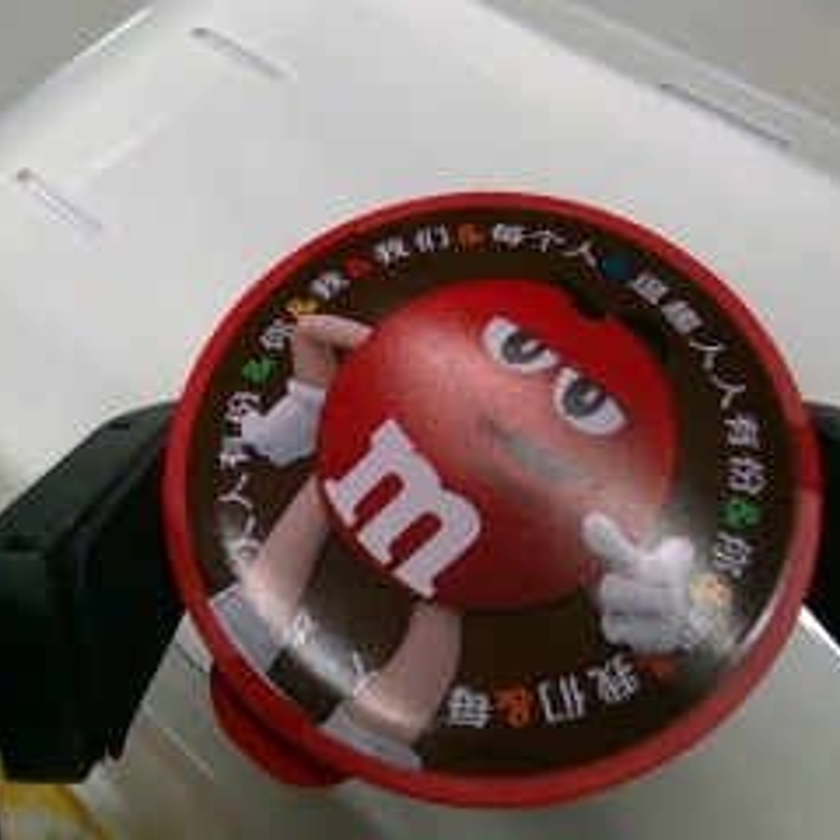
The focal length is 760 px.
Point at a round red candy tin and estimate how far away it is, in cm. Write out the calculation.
Location: (491, 467)
Edges: (166, 498), (817, 498)
Size in pixels = 817 - 166 = 651 px
Real size ≈ 6.4 cm
Distance = focal length × real size / size in pixels = 760 × 6.4 / 651 = 7.5 cm
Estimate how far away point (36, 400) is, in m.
0.167
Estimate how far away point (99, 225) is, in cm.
18.6
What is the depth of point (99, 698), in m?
0.069
